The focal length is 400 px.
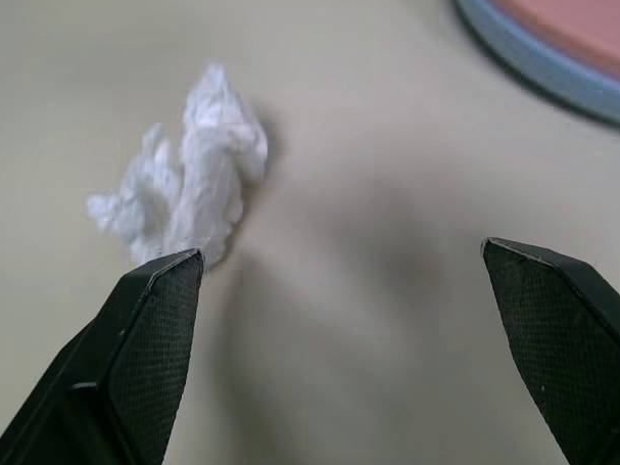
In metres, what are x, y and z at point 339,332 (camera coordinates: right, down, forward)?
(0.009, 0.029, 0.116)

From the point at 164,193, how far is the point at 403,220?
0.075 meters

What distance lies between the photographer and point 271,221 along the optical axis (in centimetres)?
13.3

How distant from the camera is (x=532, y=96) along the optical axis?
16.4cm

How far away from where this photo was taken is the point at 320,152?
14.8cm

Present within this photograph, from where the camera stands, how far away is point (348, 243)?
13.0cm

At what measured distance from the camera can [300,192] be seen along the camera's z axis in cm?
13.9

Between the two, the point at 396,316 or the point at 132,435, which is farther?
the point at 396,316

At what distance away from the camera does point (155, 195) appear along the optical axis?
4.67 inches

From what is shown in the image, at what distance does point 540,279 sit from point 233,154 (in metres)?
0.088

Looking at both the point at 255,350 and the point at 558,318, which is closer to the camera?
the point at 558,318

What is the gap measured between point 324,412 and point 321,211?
62 millimetres

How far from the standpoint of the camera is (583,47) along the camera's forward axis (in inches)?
5.88

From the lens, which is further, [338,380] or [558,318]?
[338,380]

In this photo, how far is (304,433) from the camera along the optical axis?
0.102 m

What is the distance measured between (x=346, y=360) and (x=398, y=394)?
1.6cm

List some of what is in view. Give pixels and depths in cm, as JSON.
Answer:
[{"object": "crumpled white paper wad", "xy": [186, 192], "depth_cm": 11.6}]

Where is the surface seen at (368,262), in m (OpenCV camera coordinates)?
(0.018, 0.009, 0.126)
